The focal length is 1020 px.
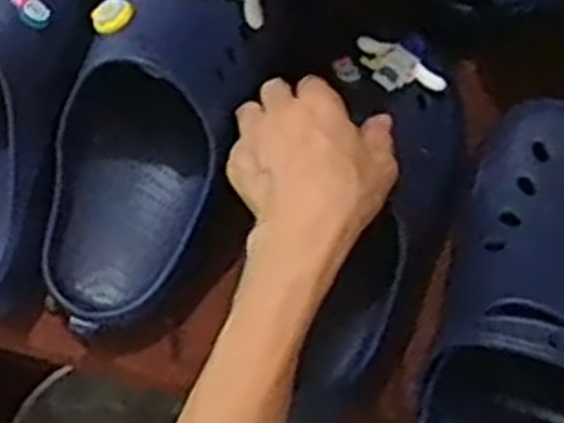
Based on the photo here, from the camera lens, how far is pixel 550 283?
574 mm

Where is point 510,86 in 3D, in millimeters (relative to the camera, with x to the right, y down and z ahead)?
(160, -88, 737)

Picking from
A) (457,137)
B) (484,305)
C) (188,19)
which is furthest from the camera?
(457,137)

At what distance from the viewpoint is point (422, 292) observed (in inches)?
25.52

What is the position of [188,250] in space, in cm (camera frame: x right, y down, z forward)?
(-5.7, 2.4, 62.9)

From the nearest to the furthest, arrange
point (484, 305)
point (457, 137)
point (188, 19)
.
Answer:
point (484, 305) → point (188, 19) → point (457, 137)

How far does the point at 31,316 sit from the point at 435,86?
291 mm

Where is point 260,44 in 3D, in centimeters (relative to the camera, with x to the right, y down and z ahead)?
(-1.3, -10.2, 62.5)

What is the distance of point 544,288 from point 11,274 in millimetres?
312

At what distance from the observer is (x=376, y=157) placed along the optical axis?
1.794ft

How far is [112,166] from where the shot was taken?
643 millimetres

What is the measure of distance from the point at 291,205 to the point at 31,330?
0.208 m

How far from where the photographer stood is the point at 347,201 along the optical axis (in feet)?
1.697

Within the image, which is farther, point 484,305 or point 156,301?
point 156,301

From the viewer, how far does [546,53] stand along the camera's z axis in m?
0.707

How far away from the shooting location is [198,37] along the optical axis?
0.599 metres

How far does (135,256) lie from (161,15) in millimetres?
147

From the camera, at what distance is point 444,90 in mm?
659

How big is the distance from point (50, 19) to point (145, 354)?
212 mm

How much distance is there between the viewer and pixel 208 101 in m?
0.591

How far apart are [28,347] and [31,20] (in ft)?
0.672

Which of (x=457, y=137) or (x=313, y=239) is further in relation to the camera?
(x=457, y=137)
